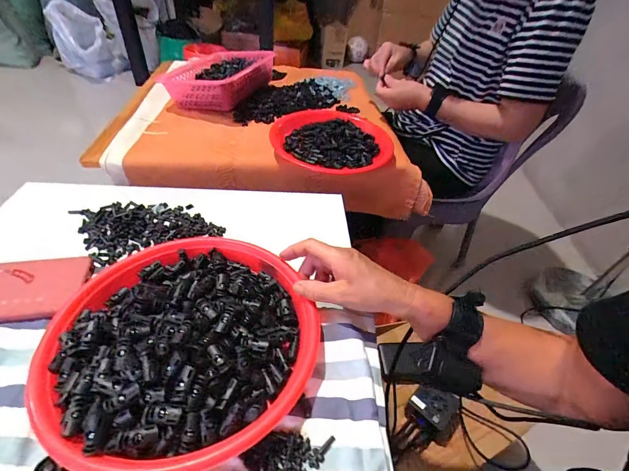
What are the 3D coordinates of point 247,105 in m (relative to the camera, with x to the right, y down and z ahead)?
(-0.175, -0.339, 0.835)

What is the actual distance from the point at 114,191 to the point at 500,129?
0.84 metres

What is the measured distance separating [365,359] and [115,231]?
1.222ft

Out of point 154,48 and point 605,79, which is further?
point 154,48

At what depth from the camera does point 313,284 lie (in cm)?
34.6

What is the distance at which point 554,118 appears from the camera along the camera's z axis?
0.80 m

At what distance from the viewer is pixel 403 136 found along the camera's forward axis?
0.91 m

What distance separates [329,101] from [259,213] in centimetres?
54.7

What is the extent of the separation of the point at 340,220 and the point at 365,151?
0.606 ft

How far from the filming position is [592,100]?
1130mm

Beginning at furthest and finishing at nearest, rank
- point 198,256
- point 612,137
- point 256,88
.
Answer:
point 612,137 → point 256,88 → point 198,256

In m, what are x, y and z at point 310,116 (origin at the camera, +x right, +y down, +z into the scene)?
(-0.010, -0.292, 0.785)

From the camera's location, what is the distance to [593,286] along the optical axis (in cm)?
112.6

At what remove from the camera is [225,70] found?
86.6 centimetres

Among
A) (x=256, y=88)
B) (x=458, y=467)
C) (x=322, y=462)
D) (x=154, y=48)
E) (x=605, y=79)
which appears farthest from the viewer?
(x=154, y=48)

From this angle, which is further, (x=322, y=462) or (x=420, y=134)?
(x=420, y=134)

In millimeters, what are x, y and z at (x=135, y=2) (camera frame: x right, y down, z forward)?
(-1158, -1510, 2080)

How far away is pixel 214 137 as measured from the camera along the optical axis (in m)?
0.71

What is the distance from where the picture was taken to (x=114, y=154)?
74.4 cm

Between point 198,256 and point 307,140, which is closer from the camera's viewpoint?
point 198,256

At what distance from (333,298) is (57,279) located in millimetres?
320

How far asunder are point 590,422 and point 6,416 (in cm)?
54.2

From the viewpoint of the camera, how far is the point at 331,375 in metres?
0.33
